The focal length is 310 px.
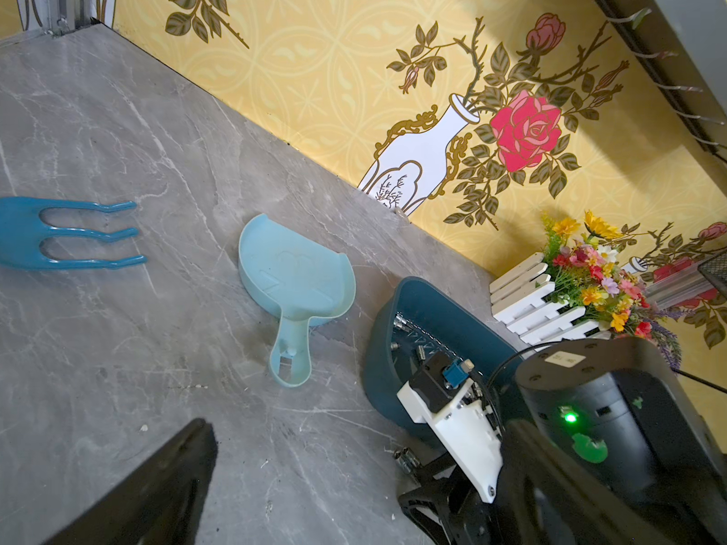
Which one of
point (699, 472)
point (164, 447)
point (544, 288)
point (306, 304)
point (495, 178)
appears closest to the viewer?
point (164, 447)

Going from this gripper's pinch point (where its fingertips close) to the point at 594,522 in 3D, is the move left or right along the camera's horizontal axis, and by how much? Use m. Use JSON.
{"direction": "right", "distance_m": 0.049}

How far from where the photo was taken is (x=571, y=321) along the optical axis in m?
0.564

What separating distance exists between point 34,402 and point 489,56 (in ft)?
1.972

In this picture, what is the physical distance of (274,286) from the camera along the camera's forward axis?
1.117ft

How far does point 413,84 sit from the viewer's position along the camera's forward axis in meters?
0.471

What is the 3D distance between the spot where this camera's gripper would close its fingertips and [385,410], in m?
0.248

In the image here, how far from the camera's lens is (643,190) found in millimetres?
584

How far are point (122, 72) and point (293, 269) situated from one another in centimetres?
32.6

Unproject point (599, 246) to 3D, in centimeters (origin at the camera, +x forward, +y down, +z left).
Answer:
(53.4, -4.2, -40.3)

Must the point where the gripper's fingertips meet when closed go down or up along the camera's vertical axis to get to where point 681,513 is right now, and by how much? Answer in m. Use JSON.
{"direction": "down", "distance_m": 0.058}

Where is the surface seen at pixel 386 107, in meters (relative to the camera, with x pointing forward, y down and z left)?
(0.495, -0.253, -0.038)

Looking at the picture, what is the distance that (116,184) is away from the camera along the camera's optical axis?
0.295m

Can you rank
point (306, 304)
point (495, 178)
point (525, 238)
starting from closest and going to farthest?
point (306, 304) → point (495, 178) → point (525, 238)

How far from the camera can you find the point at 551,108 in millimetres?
492

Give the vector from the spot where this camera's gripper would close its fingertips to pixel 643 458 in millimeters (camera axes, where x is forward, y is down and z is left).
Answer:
(61, 38, -141)

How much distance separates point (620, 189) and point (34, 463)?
0.831m

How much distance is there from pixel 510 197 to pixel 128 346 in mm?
630

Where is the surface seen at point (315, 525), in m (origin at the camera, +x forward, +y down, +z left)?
(0.245, 0.188, 0.039)

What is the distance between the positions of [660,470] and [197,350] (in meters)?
0.310

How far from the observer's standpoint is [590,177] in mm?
571

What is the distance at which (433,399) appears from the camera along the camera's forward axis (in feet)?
0.801

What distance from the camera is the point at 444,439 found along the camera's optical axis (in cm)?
23.4

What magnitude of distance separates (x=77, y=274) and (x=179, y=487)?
245mm

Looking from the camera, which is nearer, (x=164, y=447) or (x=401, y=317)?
(x=164, y=447)

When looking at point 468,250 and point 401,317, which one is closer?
point 401,317
